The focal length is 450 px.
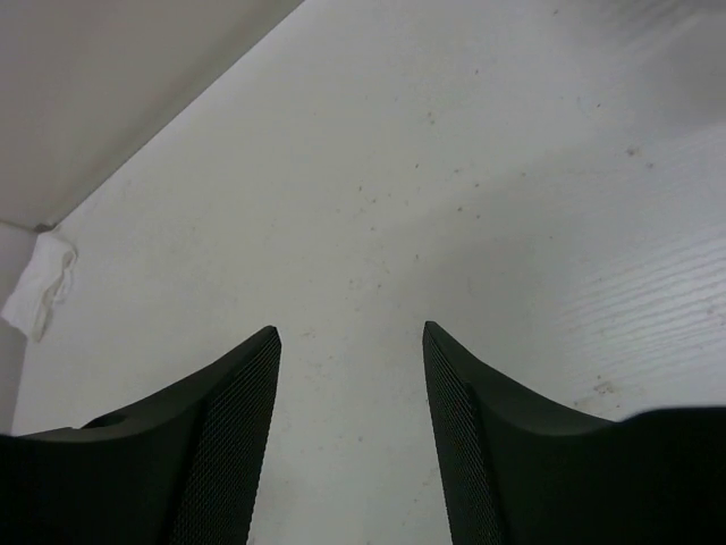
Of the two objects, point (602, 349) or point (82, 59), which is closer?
point (602, 349)

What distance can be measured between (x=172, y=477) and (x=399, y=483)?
0.770 ft

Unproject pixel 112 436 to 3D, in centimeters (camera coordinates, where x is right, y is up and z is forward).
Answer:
(-3.5, -2.2, 6.2)

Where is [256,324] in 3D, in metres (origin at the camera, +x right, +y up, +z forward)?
(-0.095, -0.042, 0.393)

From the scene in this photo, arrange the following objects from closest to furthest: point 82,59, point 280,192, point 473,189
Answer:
point 473,189 → point 280,192 → point 82,59

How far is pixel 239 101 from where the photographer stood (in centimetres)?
51.3

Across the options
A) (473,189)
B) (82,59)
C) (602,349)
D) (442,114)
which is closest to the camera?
(602,349)

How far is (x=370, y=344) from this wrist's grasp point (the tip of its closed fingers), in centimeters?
17.0

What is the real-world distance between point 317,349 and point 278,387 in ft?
0.158

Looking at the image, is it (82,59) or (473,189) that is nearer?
(473,189)

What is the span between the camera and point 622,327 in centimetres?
22.8

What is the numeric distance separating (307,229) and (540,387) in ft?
0.749

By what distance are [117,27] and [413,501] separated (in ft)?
1.895

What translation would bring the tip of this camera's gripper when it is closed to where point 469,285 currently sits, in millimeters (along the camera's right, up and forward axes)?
(71, 13, 136)

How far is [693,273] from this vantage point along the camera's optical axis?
216 millimetres

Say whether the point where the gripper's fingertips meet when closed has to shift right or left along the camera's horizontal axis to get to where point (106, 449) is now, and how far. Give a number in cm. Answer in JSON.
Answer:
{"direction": "left", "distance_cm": 2.6}

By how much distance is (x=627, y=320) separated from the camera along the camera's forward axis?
0.746ft

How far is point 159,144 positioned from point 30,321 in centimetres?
35.6

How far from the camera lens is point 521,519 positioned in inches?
2.49

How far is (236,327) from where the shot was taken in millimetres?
409

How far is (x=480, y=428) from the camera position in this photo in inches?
3.09

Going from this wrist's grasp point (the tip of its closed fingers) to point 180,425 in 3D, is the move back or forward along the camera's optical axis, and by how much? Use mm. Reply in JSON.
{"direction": "back", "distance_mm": 75}

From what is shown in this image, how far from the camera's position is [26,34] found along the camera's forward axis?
0.498m

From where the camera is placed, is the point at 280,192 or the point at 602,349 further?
the point at 280,192

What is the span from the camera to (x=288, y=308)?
37.5 centimetres

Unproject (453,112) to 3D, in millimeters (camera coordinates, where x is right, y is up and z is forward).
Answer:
(65, 120, 327)

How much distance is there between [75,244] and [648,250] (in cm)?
77.5
